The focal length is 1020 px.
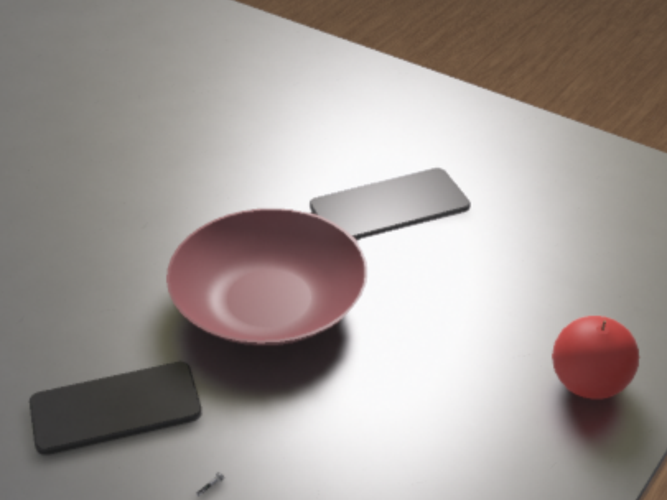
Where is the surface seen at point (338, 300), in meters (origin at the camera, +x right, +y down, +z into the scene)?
(0.004, 0.047, 0.957)

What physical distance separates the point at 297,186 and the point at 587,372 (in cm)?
40.3

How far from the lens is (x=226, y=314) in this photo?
955mm

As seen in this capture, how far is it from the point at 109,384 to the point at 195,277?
145mm

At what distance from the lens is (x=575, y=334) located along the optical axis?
33.72 inches

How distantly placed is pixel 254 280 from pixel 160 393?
6.59 inches

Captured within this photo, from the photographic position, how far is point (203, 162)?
1.146 metres

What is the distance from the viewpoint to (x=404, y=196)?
3.560 ft

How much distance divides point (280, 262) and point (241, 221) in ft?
0.187

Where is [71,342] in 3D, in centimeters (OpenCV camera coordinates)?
(-24.1, 8.5, 93.2)

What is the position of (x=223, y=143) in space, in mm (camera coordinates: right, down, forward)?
(-126, -121, 1172)

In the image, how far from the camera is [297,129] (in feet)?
3.920

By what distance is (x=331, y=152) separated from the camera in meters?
1.160

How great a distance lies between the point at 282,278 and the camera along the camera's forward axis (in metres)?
0.993

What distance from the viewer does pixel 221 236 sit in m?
1.008

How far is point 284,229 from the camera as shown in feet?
3.346
